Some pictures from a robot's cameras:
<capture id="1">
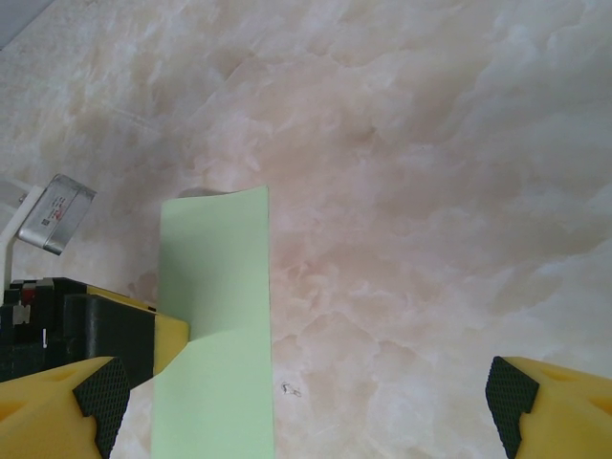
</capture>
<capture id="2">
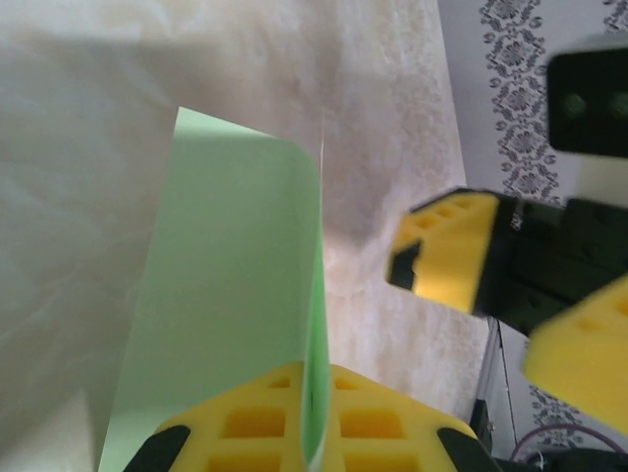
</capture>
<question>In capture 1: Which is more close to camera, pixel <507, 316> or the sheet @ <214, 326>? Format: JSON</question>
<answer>{"result": "pixel <507, 316>"}</answer>
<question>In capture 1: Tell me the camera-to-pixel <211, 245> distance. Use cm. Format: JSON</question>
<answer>{"result_cm": 27.4}</answer>
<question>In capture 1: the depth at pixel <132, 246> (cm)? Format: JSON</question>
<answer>{"result_cm": 33.0}</answer>
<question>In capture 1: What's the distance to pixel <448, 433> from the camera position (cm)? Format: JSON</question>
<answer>{"result_cm": 16.8}</answer>
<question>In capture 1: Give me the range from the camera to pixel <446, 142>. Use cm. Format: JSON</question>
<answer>{"result_cm": 19.1}</answer>
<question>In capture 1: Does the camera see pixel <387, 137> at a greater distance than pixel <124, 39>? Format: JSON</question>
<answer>{"result": false}</answer>
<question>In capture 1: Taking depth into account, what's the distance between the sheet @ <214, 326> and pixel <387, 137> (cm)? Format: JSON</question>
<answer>{"result_cm": 16.7}</answer>
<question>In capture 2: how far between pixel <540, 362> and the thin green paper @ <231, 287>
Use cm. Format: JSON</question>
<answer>{"result_cm": 9.1}</answer>
